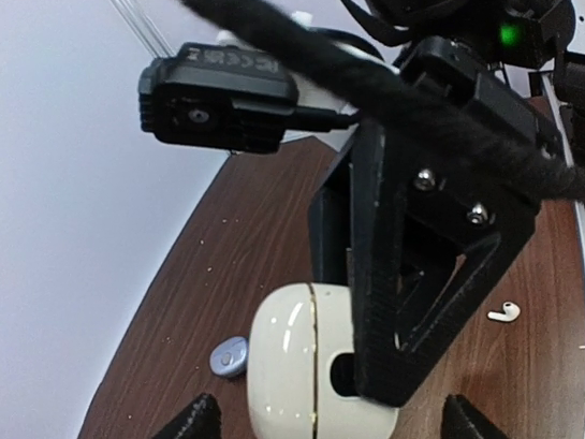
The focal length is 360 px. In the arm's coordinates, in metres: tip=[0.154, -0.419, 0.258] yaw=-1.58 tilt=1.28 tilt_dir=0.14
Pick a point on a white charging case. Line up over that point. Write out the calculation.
White charging case: at (308, 372)
Going straight down, the gripper lands at: (331, 416)
Gap right in the image ≈ 0.001 m
Gap up in the image ≈ 0.007 m
Image right, in the arm's axes = (cos(yaw), sin(yaw)) = (cos(-1.58), sin(-1.58)) = (-0.009, -1.000)
Image up, in the arm's axes = (-sin(yaw), cos(yaw)) = (1.000, -0.009)
Move = gap right * image right + gap up * image up = 0.001 * (-0.009, -1.000) + 0.007 * (1.000, -0.009) = (0.007, -0.001) m
New position = tip + move = (0.154, -0.419) + (0.007, -0.001) = (0.161, -0.420) m
Distance to move = sqrt(0.007^2 + (-0.001)^2) = 0.007 m
Lined up before the move (within 0.02 m)? 0.007 < 0.02, so yes
